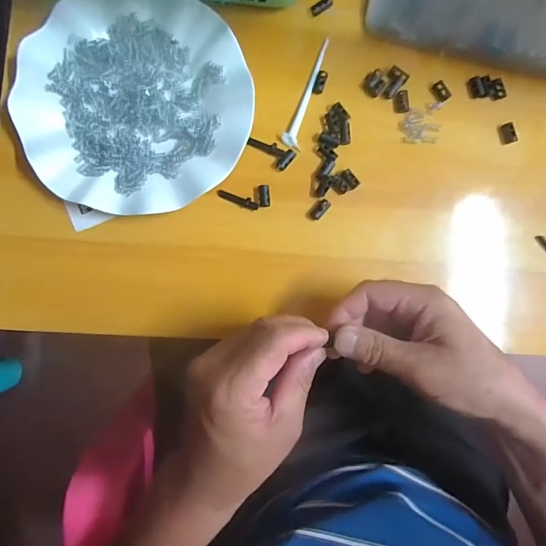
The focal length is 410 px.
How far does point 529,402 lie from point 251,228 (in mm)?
231

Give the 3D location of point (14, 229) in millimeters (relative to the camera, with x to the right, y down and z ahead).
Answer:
(-207, -35, 326)

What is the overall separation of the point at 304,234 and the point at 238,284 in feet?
0.231

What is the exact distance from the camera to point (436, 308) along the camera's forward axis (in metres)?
0.272

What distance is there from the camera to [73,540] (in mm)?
321

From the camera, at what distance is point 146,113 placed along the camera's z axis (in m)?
0.334

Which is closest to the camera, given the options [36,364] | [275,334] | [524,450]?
[275,334]

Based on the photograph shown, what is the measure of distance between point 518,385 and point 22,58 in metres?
0.428

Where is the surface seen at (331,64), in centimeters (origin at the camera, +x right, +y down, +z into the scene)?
(5.2, -18.6, 36.1)

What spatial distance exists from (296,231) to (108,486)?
255 millimetres

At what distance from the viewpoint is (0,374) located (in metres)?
0.736

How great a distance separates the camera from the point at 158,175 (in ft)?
1.094

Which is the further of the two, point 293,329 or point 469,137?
point 469,137

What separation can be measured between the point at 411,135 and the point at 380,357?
8.17 inches

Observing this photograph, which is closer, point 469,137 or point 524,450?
point 524,450

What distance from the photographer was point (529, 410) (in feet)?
0.854

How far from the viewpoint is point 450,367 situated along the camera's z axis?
10.27 inches

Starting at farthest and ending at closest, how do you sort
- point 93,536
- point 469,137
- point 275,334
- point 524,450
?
point 469,137 > point 93,536 > point 524,450 > point 275,334

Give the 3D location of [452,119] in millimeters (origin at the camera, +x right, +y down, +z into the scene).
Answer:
(163, -140, 371)

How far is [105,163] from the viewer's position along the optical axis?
0.327 metres

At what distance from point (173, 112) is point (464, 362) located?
28.9 cm

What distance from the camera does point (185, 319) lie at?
342 millimetres
